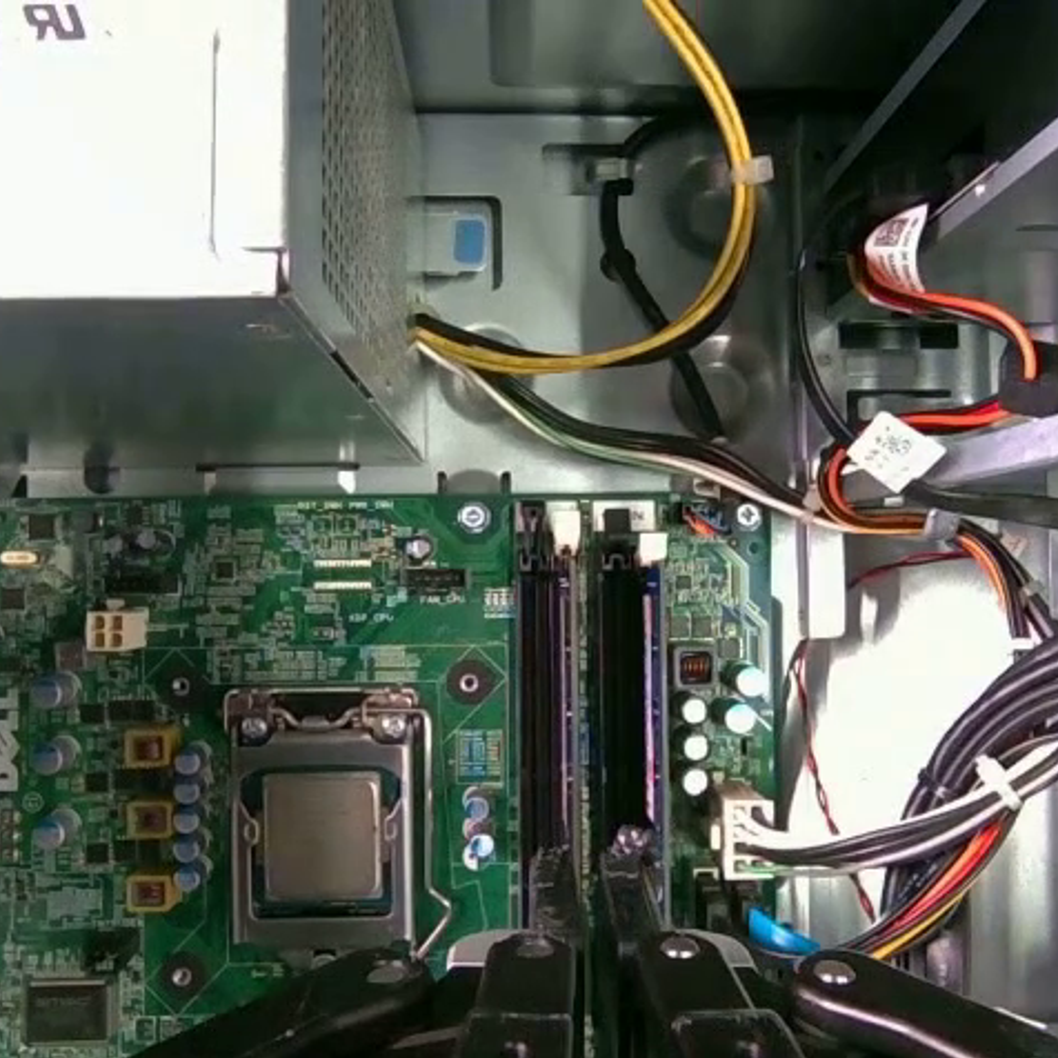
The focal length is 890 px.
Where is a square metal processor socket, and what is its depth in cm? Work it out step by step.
Location: (321, 816)
Edge pixels: (321, 772), (324, 901)
Size in the image = √((324 - 321)² + (901 - 772)²) = 129 px
Actual size ≈ 3.3 cm
Distance = focal length × actual size / size in the image = 890 × 3.3 / 129 = 22.8 cm
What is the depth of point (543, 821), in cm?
22.7
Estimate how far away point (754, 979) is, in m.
0.100
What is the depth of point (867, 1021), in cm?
8.9
